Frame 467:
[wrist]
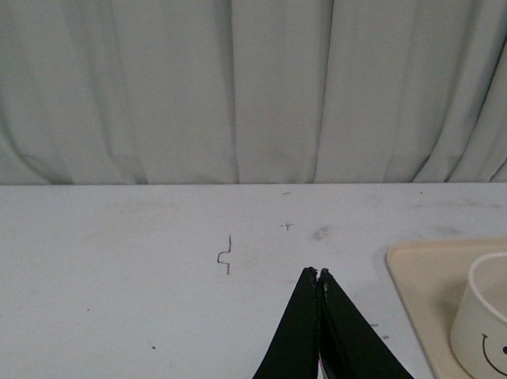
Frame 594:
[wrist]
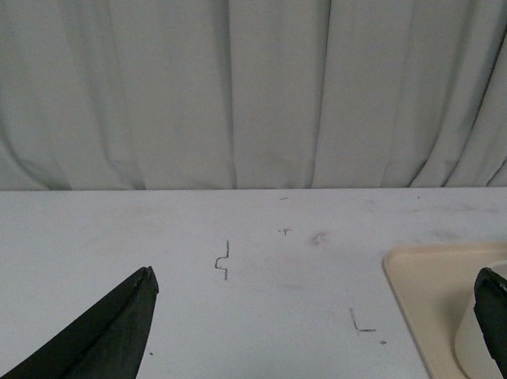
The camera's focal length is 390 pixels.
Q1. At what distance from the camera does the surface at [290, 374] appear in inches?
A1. 13.7

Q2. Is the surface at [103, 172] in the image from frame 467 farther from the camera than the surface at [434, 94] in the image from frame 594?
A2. Yes

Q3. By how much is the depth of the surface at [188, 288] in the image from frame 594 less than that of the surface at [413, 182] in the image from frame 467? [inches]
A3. 6.7

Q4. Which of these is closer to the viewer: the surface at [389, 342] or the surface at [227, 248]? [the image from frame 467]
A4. surface at [389, 342]

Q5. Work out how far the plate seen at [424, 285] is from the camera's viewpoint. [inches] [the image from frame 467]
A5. 16.7

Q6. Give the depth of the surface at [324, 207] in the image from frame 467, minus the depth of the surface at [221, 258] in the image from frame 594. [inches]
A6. 3.0

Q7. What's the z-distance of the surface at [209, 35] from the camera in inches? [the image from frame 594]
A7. 18.8

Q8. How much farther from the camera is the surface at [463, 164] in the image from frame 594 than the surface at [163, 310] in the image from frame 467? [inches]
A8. 6.5

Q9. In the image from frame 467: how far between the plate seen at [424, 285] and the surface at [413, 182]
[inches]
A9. 9.2

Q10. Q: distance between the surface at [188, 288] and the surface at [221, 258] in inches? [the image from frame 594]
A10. 2.3

